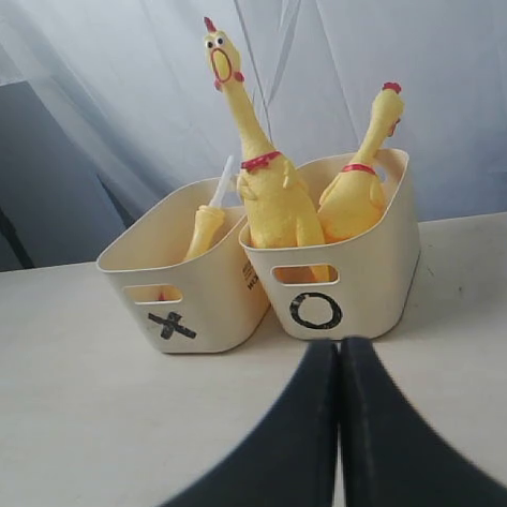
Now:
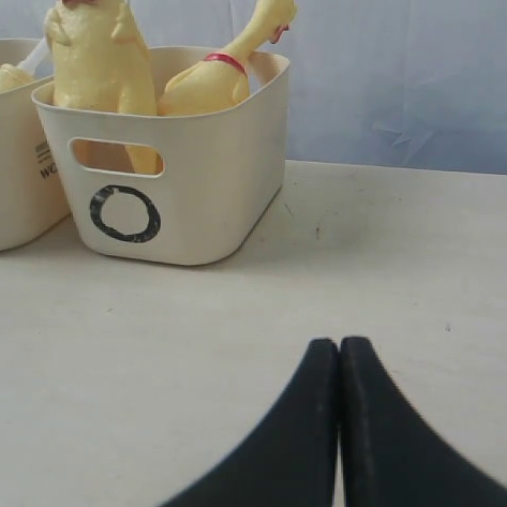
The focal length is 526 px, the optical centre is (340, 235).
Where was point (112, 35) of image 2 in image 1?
[283, 186]
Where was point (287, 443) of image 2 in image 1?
on the gripper
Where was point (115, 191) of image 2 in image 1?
[306, 296]
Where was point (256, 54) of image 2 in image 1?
[379, 151]
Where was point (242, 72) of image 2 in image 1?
[373, 173]
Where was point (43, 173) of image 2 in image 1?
[249, 286]
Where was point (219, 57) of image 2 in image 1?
[353, 167]
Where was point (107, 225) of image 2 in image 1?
[304, 320]
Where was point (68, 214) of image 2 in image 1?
[268, 310]
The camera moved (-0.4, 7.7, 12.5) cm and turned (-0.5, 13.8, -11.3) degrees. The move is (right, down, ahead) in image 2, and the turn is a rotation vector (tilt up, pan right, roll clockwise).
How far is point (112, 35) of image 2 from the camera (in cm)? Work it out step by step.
In image 1: (283, 186)
Lens distortion: small
With the camera's turn undone = (283, 186) rotated by (0.5, -13.8, 11.3) degrees = (162, 155)
Disparity in y = 155 - 35 = 120 px
Pixels from centre = 155 - 235 = -80 px
Depth = (focal length × move down - pixels from centre × move ahead) / disparity = (526 × 7.7 - (-80) × 12.5) / 120 = (4050.2 - (-1000)) / 120 = 5050.2 / 120 = 42.1 cm
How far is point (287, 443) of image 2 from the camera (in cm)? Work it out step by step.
In image 1: it moves with the camera, so can't triangulate
Depth by eye ≈ 7.6 cm
